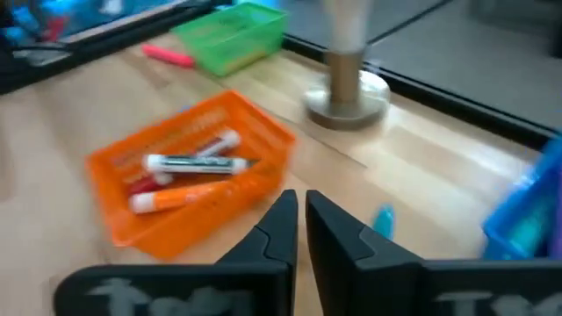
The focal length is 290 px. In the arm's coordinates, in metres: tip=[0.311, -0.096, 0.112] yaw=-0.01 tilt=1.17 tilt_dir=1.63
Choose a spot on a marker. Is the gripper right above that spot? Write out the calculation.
Marker: pixel (159, 162)
Where the gripper would land: (321, 314)
Gap right in the image ≈ -0.135 m
Gap up in the image ≈ 0.119 m
Image right, in the arm's axes = (cos(yaw), sin(yaw)) = (cos(-0.01), sin(-0.01)) = (1.000, -0.010)
Image up, in the arm's axes = (-sin(yaw), cos(yaw)) = (0.010, 1.000)
Move = gap right × image right + gap up × image up = -0.135 × (1.000, -0.010) + 0.119 × (0.010, 1.000) = (-0.134, 0.120) m
Goal = tip + move = (0.311, -0.096) + (-0.134, 0.120) = (0.177, 0.024) m
Length of the move = √((-0.134)² + 0.120²) = 0.180 m
Lined up (within 0.02 m)? 0.180 ≥ 0.02, so no
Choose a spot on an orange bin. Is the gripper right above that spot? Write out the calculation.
Orange bin: pixel (162, 232)
Where the gripper would land: (321, 314)
Gap right in the image ≈ -0.104 m
Gap up in the image ≈ 0.040 m
Image right, in the arm's axes = (cos(yaw), sin(yaw)) = (cos(-0.01), sin(-0.01)) = (1.000, -0.010)
Image up, in the arm's axes = (-sin(yaw), cos(yaw)) = (0.010, 1.000)
Move = gap right × image right + gap up × image up = -0.104 × (1.000, -0.010) + 0.040 × (0.010, 1.000) = (-0.104, 0.041) m
Goal = tip + move = (0.311, -0.096) + (-0.104, 0.041) = (0.207, -0.055) m
Length of the move = √((-0.104)² + 0.041²) = 0.112 m
Lined up (within 0.02 m)? 0.112 ≥ 0.02, so no
